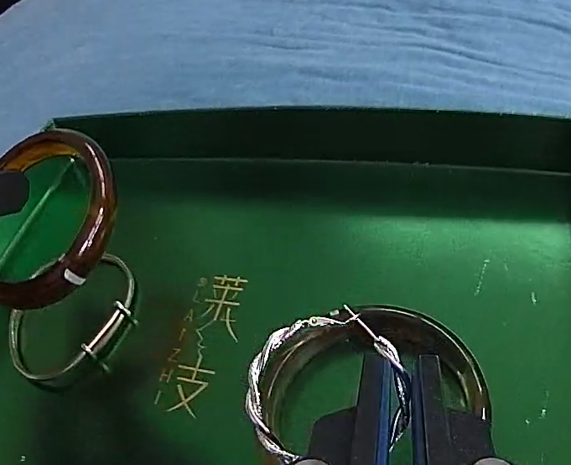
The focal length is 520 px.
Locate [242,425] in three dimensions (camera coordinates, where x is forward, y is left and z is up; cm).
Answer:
(16.9, 1.7, -6.6)

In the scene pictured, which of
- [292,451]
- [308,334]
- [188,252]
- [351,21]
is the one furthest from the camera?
[351,21]

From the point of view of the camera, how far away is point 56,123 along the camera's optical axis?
0.289 metres

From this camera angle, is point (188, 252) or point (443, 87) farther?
point (443, 87)

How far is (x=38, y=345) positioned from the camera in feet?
0.699

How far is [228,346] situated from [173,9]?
0.397m

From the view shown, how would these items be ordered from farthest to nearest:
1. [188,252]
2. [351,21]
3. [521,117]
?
[351,21]
[188,252]
[521,117]

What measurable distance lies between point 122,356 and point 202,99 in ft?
0.614

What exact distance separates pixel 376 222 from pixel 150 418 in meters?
0.122

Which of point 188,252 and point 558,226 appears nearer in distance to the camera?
point 558,226

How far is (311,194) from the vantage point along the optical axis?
0.237m

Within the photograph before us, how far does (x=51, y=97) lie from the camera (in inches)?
15.73

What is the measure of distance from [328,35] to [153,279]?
0.774ft

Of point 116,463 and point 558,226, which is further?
point 558,226

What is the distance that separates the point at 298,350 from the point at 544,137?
0.453 ft

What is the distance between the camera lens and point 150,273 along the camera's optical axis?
8.98 inches

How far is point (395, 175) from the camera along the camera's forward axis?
23.3cm

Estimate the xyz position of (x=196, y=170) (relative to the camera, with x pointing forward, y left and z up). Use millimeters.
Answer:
(268, 47, 32)

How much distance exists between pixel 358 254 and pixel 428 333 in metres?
0.055

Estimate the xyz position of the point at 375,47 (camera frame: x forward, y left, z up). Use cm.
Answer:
(34.1, -5.9, 12.9)

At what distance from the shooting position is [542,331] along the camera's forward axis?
0.166 meters

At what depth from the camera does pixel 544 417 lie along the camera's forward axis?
0.474 ft

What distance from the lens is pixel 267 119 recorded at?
243 millimetres
